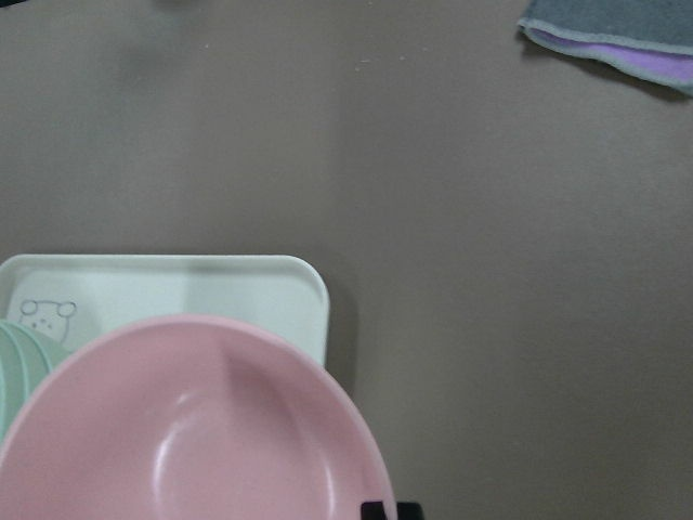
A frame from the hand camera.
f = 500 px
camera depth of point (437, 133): 0.33 m
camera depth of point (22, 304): 0.41 m
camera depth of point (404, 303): 0.31 m
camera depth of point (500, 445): 0.28 m
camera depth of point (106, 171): 0.42 m
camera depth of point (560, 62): 0.32 m
